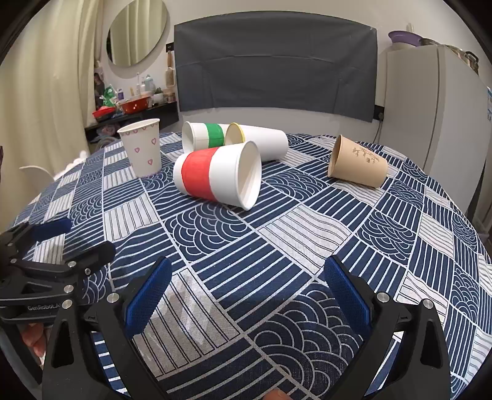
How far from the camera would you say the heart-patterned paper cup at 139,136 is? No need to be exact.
around 24 centimeters
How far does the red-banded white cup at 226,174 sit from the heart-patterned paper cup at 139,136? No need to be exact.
around 18 centimeters
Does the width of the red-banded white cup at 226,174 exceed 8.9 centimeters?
nope
